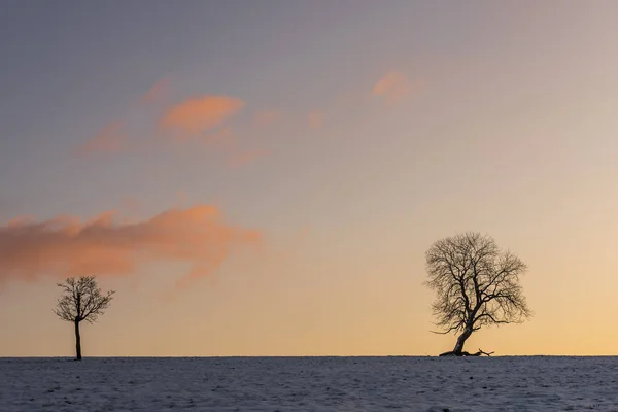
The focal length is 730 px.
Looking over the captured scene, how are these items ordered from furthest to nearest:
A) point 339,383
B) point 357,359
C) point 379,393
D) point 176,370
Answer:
point 357,359, point 176,370, point 339,383, point 379,393

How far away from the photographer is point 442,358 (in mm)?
74188

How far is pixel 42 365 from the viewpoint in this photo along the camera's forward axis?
2704 inches

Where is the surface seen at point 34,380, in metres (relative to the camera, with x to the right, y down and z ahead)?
(-15.73, 10.01, 42.03)

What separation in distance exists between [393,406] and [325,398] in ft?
13.4

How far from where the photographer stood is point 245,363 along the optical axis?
68.2 metres

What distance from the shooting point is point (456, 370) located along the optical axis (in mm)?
49875

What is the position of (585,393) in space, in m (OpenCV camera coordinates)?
(11.91, 8.10, 31.59)

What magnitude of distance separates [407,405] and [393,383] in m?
11.0

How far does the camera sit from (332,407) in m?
26.5

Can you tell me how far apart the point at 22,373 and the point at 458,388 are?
31898 millimetres

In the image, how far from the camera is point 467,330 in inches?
3147

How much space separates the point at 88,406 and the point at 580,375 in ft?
97.3

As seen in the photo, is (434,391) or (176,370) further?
(176,370)

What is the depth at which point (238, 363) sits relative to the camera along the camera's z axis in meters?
68.2

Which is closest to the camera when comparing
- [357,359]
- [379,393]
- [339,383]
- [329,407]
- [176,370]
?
[329,407]

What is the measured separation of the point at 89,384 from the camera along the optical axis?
3828 cm

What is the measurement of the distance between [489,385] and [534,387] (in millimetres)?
2153

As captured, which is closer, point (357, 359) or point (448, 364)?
point (448, 364)

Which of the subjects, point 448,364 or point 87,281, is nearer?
point 448,364

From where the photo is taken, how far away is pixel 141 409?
2586 cm

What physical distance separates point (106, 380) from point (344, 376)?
1396 centimetres

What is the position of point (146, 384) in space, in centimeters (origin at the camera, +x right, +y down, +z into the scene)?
(-832, 917, 3762)
